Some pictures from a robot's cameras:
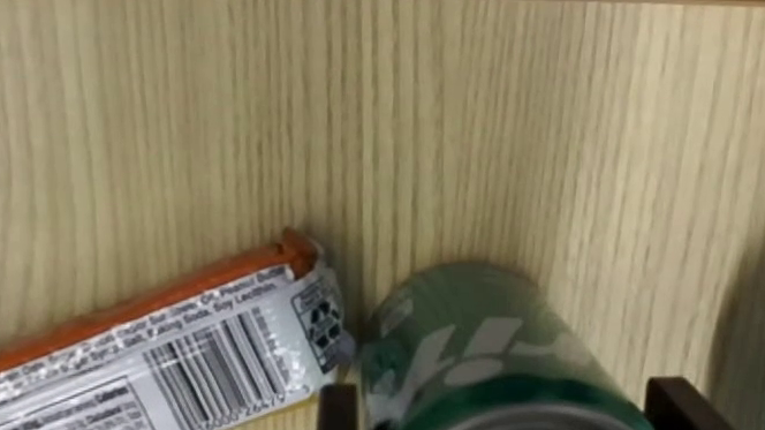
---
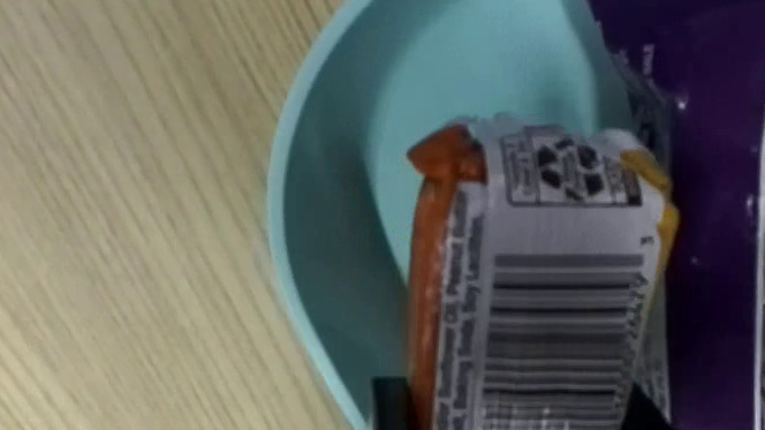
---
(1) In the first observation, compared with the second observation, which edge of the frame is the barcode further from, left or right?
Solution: right
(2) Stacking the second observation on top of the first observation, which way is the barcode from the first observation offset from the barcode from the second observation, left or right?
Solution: left
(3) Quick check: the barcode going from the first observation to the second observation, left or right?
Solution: right
